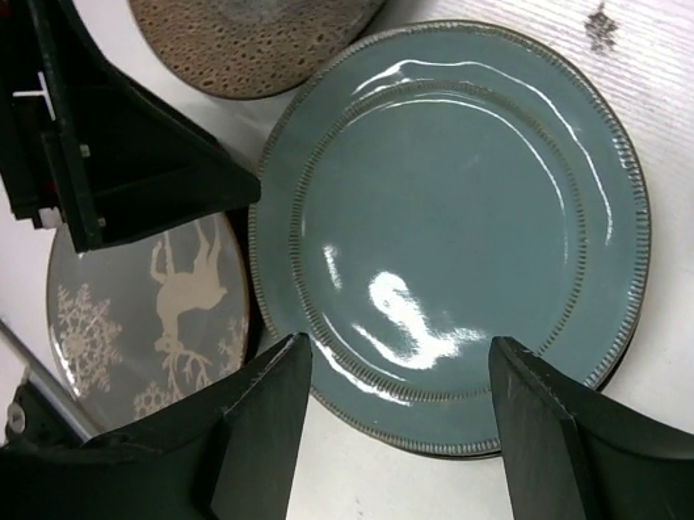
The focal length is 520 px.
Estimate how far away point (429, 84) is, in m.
0.267
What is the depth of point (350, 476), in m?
0.338
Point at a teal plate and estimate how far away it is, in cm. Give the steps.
Pixel: (453, 202)
Edges: (332, 63), (526, 343)
Apparent size = √((526 − 332)² + (343 − 63)²) = 341 px
Real size ≈ 18.1 cm
Depth = focal length × real size / apparent size = 520 × 18.1 / 341 = 27.6 cm
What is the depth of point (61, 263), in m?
0.412
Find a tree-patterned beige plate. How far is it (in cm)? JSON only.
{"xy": [147, 315], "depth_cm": 38.3}
